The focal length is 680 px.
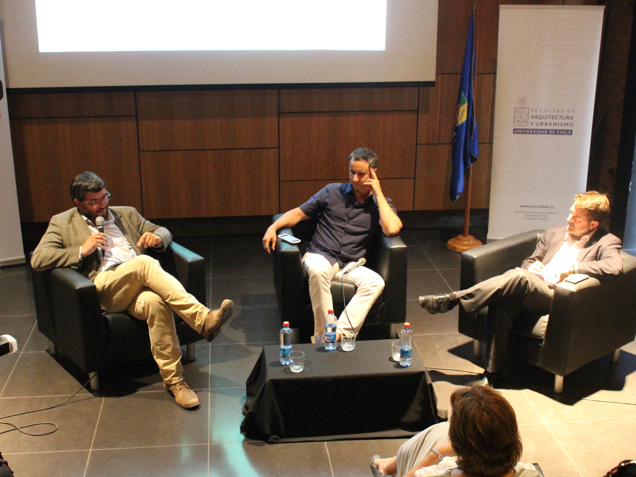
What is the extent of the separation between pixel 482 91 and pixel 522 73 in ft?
1.35

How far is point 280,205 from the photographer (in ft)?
20.2

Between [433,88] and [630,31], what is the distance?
167cm

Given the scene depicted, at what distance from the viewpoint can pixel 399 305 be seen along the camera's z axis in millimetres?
4025

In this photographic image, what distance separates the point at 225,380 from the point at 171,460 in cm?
73

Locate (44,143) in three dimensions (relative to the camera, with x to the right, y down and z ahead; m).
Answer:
(-2.29, -0.80, 5.74)

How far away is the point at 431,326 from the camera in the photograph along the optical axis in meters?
4.48

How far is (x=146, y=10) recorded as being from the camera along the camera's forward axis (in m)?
5.50

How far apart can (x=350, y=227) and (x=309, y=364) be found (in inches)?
48.0

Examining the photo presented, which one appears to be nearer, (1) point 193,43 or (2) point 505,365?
(2) point 505,365

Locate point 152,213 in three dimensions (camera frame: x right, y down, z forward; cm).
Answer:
(-147, -23, 605)

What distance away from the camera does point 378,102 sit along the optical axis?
5962mm

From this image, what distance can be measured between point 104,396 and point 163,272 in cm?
72

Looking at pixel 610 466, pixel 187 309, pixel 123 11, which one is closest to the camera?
pixel 610 466

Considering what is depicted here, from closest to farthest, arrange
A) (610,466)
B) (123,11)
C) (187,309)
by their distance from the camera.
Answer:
(610,466), (187,309), (123,11)

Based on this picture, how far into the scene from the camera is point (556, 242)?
3.91 metres

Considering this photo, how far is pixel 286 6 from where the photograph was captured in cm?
561

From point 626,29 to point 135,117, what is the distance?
13.7 ft

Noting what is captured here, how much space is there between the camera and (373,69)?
579cm

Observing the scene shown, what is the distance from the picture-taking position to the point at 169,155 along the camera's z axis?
19.4 ft

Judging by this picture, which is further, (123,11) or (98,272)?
(123,11)

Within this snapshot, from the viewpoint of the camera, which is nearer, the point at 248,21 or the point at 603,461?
the point at 603,461

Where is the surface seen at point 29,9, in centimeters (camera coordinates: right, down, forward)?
(-226, -179, 535)
